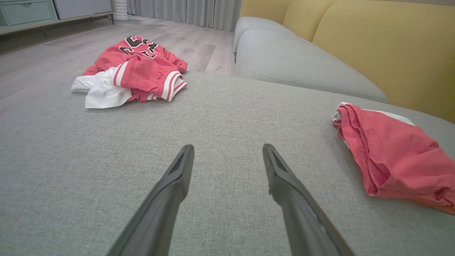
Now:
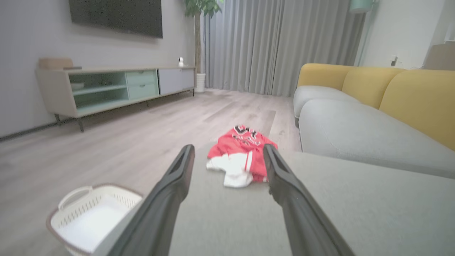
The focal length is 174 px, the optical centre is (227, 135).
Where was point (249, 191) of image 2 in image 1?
[123, 114]
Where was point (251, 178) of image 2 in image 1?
[129, 97]
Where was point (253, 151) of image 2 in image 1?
[131, 59]
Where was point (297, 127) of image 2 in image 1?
[235, 62]
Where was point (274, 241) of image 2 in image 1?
[136, 168]
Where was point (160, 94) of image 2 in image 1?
[60, 18]
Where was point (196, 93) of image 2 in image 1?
[117, 21]
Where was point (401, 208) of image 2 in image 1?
[305, 120]
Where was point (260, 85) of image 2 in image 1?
[199, 16]
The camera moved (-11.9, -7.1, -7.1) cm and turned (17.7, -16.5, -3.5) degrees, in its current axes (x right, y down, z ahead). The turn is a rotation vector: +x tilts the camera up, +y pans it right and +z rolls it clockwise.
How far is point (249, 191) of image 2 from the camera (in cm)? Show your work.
Match in image 1: (123, 114)
Lens distortion: small
Without the rotation = (123, 114) rotated by (-17.7, 16.5, 3.5) degrees = (182, 164)
Disparity in x = 182 - 249 = -67 px
Pixels from centre = 182 - 227 = -45 px
Depth = (focal length × move right - pixels from centre × move ahead) / disparity = (174 × (-11.9) - (-45) × (-7.1)) / (-67) = (-2070.6 - 319.5) / (-67) = -2390.1 / (-67) = 35.7 cm
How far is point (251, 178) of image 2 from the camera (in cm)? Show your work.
Match in image 1: (129, 97)
Lens distortion: small
Without the rotation = (129, 97) rotated by (-17.7, 16.5, 3.5) degrees = (189, 149)
Disparity in x = 189 - 251 = -62 px
Pixels from centre = 189 - 227 = -38 px
Depth = (focal length × move right - pixels from centre × move ahead) / disparity = (174 × (-11.9) - (-38) × (-7.1)) / (-62) = (-2070.6 - 269.8) / (-62) = -2340.4 / (-62) = 37.7 cm
